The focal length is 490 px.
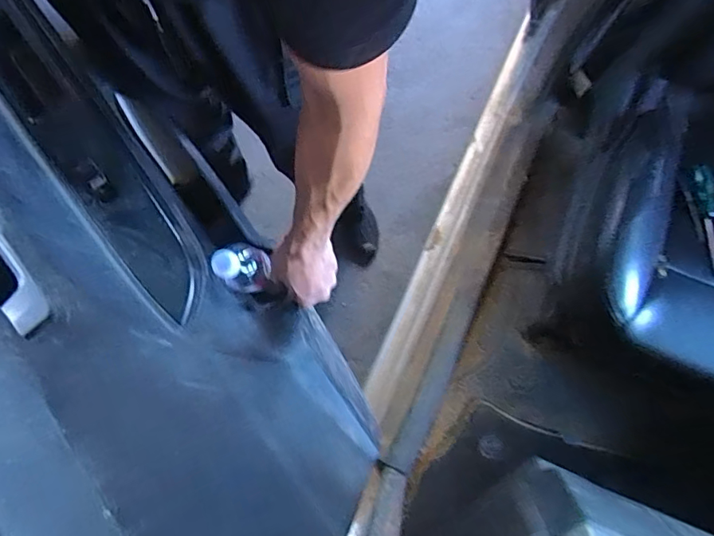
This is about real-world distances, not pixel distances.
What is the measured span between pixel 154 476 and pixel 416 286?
74.3 cm

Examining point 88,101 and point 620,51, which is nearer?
point 88,101

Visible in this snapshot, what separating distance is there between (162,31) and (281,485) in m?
0.49

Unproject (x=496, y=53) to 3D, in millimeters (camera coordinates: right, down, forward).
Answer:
(441, -678, 1558)

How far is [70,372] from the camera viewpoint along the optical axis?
0.32 m

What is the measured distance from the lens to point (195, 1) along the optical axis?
507mm

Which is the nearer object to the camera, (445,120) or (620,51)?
(620,51)

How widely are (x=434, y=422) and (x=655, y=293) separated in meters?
0.44

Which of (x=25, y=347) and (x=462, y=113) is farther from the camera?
(x=462, y=113)

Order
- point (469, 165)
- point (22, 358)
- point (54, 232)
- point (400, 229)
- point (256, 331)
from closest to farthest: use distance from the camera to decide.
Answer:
point (22, 358) < point (54, 232) < point (256, 331) < point (469, 165) < point (400, 229)

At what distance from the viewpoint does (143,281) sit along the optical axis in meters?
0.48

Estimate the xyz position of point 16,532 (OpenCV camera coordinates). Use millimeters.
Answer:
(-170, 132, 247)

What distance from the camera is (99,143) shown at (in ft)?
1.62

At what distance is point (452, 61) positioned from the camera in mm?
1661

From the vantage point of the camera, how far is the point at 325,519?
46.4 centimetres

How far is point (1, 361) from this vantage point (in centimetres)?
27.2

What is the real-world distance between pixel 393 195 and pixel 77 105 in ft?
3.58

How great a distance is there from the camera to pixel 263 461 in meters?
0.45

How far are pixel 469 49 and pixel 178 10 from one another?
1.33 meters

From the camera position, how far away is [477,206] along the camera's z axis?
99.7 centimetres

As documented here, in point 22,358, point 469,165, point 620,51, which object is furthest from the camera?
point 469,165

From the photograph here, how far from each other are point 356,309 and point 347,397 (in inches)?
29.37

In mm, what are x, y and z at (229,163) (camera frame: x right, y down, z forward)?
(-294, -241, 1138)
